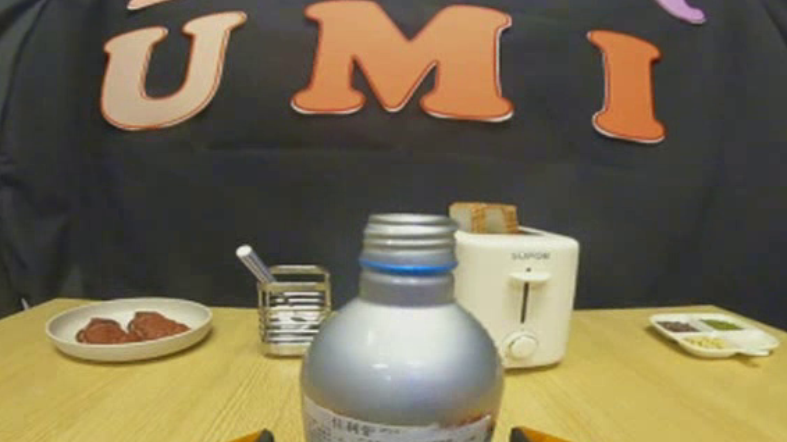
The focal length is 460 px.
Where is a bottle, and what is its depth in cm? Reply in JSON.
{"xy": [402, 373], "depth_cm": 13.3}
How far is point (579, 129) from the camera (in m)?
0.678
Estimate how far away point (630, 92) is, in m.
0.650
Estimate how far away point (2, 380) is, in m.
0.323
